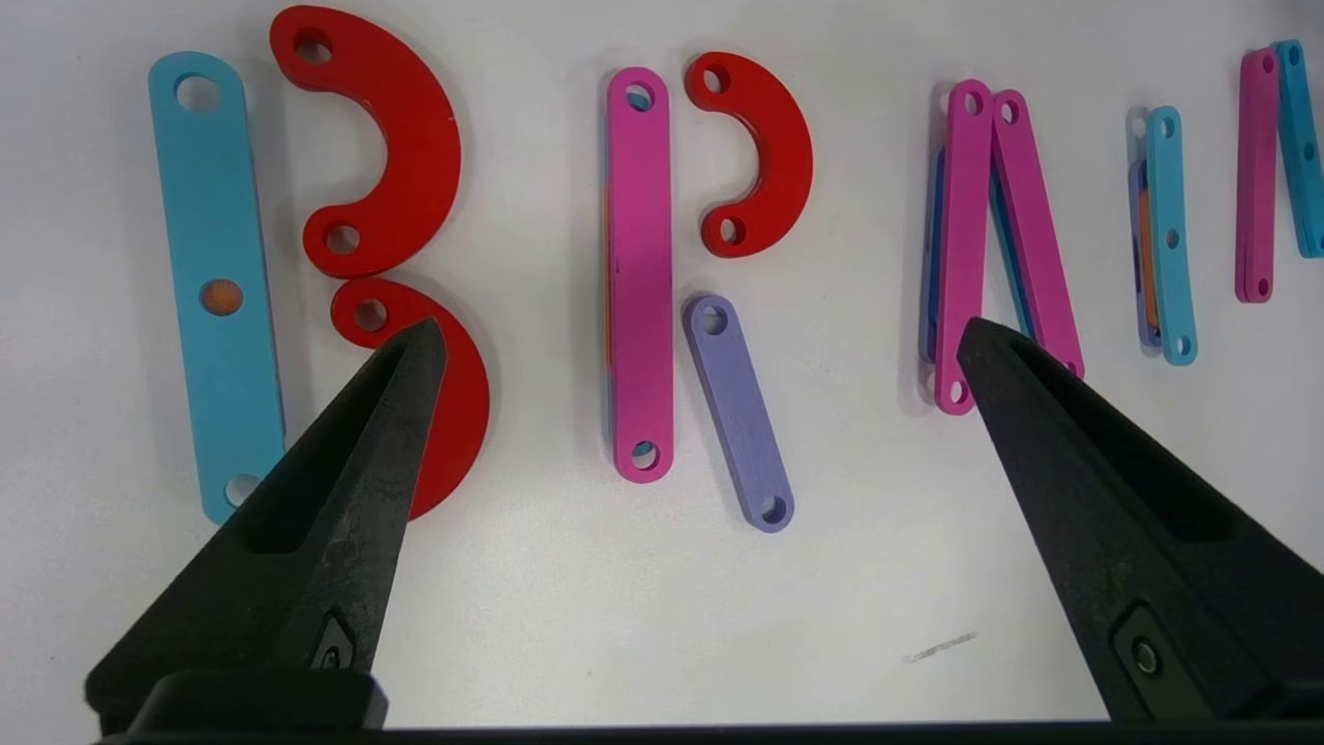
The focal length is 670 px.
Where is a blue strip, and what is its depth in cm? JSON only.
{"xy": [204, 156], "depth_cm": 16.5}
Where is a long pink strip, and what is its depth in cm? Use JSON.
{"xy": [967, 122], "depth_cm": 25.8}
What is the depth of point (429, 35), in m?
0.20
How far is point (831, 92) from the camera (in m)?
0.25
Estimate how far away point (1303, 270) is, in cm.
36.7
